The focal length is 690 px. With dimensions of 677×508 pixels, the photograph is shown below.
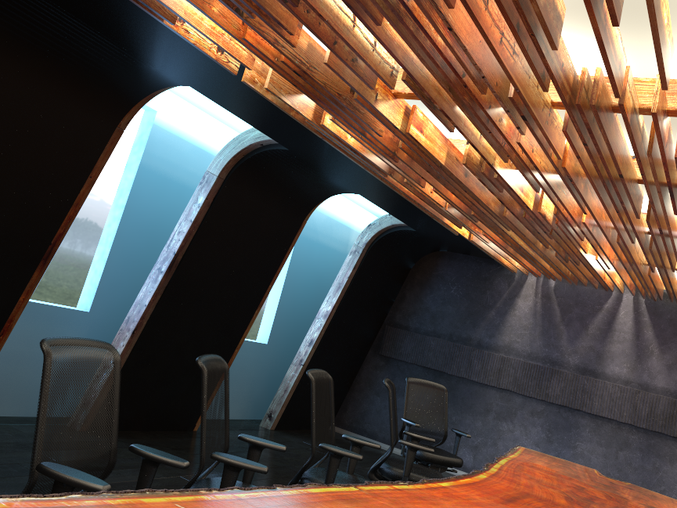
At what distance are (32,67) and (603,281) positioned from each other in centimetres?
701

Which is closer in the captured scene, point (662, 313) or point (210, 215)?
point (210, 215)

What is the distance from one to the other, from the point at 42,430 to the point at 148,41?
2676mm

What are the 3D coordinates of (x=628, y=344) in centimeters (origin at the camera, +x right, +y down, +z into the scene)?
(386, 119, 931)

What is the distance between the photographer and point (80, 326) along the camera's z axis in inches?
284

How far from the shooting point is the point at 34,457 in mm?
2767

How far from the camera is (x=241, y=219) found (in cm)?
727

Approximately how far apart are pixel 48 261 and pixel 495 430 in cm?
663

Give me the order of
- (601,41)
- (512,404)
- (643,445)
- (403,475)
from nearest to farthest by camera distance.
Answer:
(601,41) → (403,475) → (643,445) → (512,404)

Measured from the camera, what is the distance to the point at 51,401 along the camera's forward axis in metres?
2.86

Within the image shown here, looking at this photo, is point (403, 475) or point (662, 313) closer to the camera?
point (403, 475)

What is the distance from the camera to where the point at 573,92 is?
347 cm

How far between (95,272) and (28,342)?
0.97 meters

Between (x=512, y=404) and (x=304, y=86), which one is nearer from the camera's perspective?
(x=304, y=86)

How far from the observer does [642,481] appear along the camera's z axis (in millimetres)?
8946

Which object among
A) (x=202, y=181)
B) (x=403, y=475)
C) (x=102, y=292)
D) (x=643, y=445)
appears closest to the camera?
(x=403, y=475)

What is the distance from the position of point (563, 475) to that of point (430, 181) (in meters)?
2.82

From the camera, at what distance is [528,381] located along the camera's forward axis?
32.2 feet

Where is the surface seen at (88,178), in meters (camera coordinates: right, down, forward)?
(-2.04, -0.61, 5.61)

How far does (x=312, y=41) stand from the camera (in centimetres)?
390

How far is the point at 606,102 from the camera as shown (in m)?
3.57

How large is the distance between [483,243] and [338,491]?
555 centimetres

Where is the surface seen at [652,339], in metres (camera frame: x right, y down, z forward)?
(4.13, 1.11, 9.18)
